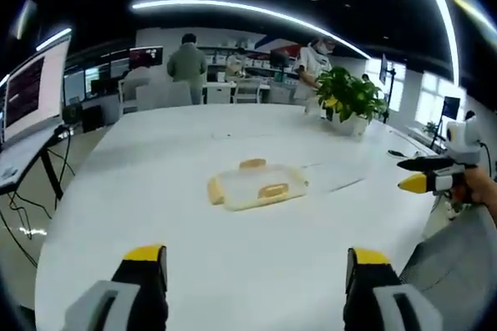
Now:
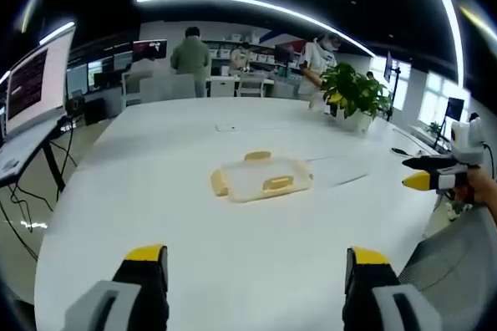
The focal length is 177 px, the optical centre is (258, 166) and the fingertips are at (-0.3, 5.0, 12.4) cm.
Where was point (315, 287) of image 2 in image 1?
[314, 292]
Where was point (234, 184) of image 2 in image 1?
[229, 192]
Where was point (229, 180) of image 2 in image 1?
[224, 188]
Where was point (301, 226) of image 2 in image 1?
[297, 232]
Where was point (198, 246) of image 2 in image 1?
[195, 253]
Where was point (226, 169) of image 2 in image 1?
[222, 177]
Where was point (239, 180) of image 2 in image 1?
[235, 189]
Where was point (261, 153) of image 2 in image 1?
[255, 160]
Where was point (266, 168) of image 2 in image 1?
[262, 176]
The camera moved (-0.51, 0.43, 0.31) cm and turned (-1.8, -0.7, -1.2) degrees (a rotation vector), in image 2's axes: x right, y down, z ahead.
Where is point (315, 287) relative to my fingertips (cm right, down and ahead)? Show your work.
Match in image 1: (314, 292)
Lens distortion: too large to triangulate
Estimated depth: about 16.7 cm
Right of the camera: about 6.9 cm
Down from the camera: about 14.5 cm
Offset = (right, down, depth) - fingertips = (6.9, 14.5, 16.7) - (-0.3, 5.0, 12.4) = (7.2, 9.5, 4.3) cm
Between the fingers? no
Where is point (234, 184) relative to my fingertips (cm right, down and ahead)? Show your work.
Match in image 1: (229, 192)
Lens distortion: small
Corrected for the turn = (229, 192) rotated by (1.8, 0.7, 1.2) degrees = (231, 186)
Shift in x = 231 - 234 = -3 px, too small to triangulate
Estimated depth: about 31.6 cm
Right of the camera = (x - centre x) * depth / focal length = (234 - 258) * 31.6 / 177 = -4.3 cm
Down from the camera = (y - centre y) * depth / focal length = (184 - 166) * 31.6 / 177 = 3.2 cm
Offset = (right, down, depth) - fingertips = (-4.3, 3.2, 31.6) - (-0.3, 5.0, 12.4) = (-4.0, -1.8, 19.2) cm
Between the fingers? no
